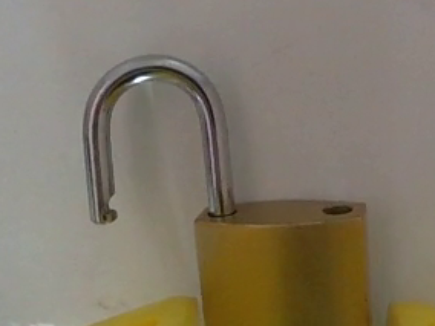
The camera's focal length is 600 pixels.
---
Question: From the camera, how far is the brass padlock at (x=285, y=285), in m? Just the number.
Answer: 0.086

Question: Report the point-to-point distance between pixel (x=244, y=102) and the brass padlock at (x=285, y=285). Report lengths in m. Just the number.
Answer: 0.027

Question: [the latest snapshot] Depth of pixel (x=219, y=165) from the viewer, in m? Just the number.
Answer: 0.090

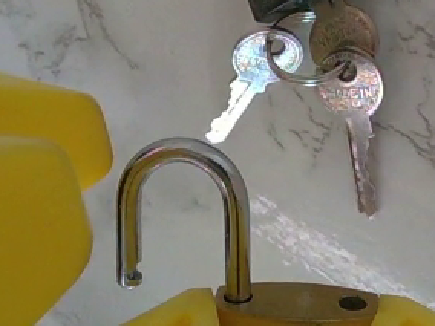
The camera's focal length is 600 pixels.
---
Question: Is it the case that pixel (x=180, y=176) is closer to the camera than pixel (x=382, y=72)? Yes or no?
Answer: no

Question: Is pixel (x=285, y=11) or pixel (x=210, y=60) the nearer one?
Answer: pixel (x=285, y=11)

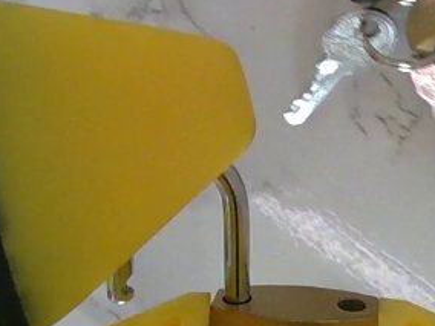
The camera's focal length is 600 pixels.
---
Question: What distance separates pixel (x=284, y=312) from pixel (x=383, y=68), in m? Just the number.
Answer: 0.072

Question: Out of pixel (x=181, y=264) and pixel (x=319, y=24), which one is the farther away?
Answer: pixel (x=181, y=264)

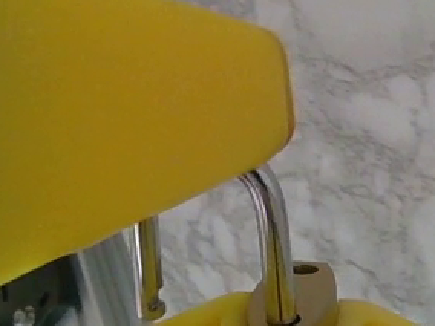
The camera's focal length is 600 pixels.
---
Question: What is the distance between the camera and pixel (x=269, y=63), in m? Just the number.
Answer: 0.067

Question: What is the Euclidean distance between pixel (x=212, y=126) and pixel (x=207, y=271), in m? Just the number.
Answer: 0.226

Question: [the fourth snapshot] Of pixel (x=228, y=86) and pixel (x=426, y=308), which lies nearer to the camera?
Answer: pixel (x=228, y=86)

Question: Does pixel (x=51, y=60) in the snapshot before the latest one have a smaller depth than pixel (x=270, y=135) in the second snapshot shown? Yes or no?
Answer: yes

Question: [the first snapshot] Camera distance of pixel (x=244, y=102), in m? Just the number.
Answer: 0.091

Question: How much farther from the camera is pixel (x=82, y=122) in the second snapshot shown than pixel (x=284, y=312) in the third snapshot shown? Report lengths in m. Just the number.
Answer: 0.026

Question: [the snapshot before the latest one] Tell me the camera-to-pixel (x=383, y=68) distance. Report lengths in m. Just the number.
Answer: 0.137

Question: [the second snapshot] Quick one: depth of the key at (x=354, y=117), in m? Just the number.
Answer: 0.130

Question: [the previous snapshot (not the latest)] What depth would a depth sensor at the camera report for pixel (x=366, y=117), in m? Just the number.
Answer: 0.142

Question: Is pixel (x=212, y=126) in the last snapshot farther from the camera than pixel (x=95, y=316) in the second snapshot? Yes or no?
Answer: no

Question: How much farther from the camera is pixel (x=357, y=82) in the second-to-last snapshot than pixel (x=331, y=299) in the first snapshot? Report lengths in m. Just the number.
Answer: 0.055

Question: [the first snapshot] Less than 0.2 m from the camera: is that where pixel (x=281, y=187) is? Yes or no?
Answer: yes

